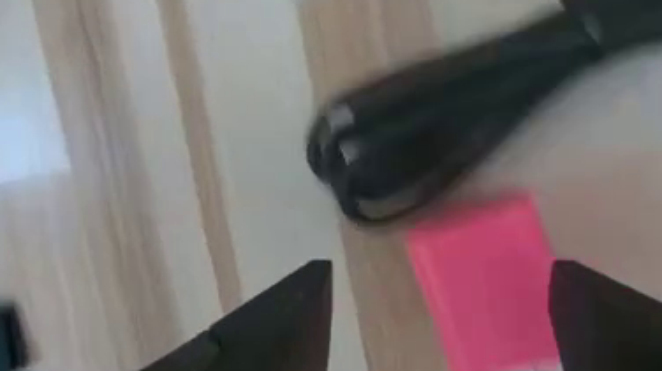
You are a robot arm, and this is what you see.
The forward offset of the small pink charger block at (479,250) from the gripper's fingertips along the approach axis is 20 millimeters.
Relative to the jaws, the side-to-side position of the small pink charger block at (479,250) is 10 millimeters to the right.
